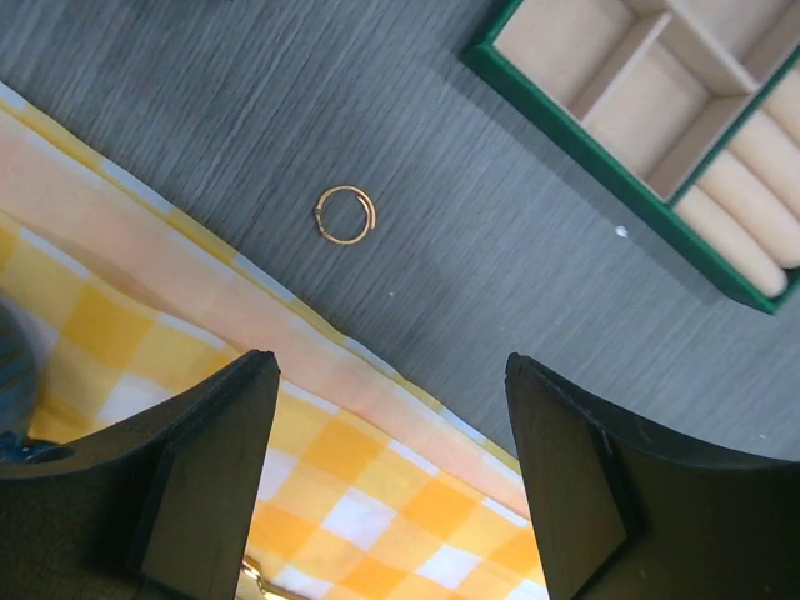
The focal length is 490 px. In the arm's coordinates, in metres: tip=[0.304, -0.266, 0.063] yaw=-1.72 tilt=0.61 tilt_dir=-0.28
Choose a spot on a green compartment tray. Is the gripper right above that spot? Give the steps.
Green compartment tray: at (481, 56)
Where the gripper would land: (379, 315)
Error right in the picture ≈ 0.032 m
Error up in the picture ≈ 0.092 m
Picture right, in the arm's axes = (cos(yaw), sin(yaw)) = (cos(-1.72), sin(-1.72)) = (-0.149, -0.989)
Picture up, in the arm's axes = (-sin(yaw), cos(yaw)) = (0.989, -0.149)
Move = error right × picture right + error up × picture up = 0.032 × (-0.149, -0.989) + 0.092 × (0.989, -0.149) = (0.086, -0.045) m
New position = tip + move = (0.304, -0.266) + (0.086, -0.045) = (0.390, -0.311) m
Distance to move = √(0.086² + (-0.045)²) = 0.097 m
Lined up (within 0.02 m)? 0.097 ≥ 0.02, so no
